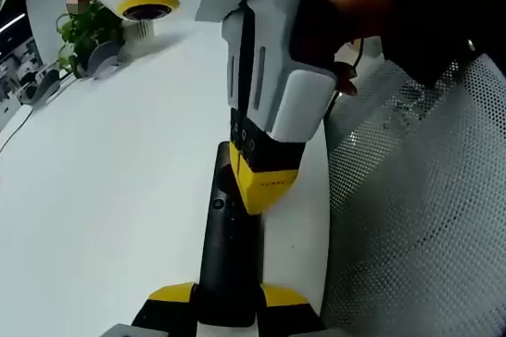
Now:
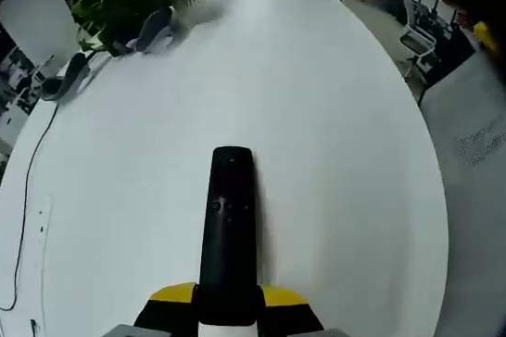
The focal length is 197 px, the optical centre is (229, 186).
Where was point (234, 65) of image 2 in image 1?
[131, 92]
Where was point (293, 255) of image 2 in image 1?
[78, 242]
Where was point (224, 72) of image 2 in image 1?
[121, 98]
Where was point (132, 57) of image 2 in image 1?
[87, 81]
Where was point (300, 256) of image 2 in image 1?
[82, 244]
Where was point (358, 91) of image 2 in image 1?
[226, 105]
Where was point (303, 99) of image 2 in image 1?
[157, 116]
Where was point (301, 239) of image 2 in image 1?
[88, 230]
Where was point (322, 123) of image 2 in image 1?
[157, 136]
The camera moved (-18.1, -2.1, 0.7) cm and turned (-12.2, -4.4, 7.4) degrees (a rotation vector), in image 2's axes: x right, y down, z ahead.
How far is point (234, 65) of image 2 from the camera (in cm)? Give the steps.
Match in image 1: (131, 92)
Lens distortion: too large to triangulate
Estimated depth ~ 25.1 cm
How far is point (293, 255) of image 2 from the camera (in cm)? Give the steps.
Match in image 1: (78, 242)
Lens distortion: too large to triangulate
Estimated depth ~ 15.5 cm
